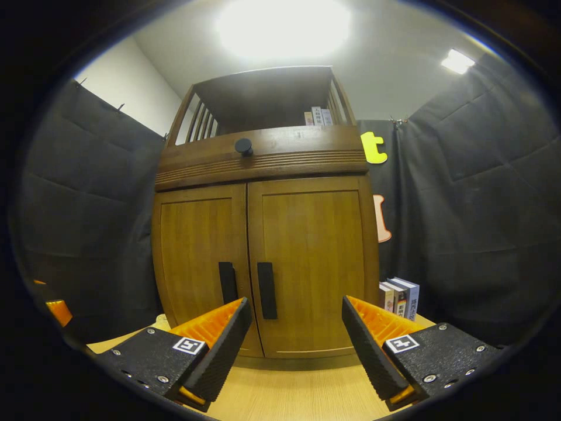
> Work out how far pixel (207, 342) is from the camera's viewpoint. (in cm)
7.7cm
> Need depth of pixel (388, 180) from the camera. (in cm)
107.1cm
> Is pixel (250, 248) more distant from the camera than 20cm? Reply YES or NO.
YES
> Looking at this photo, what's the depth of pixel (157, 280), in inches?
15.4in
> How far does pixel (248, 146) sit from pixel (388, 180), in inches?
40.7in
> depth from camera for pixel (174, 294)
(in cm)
38.2cm
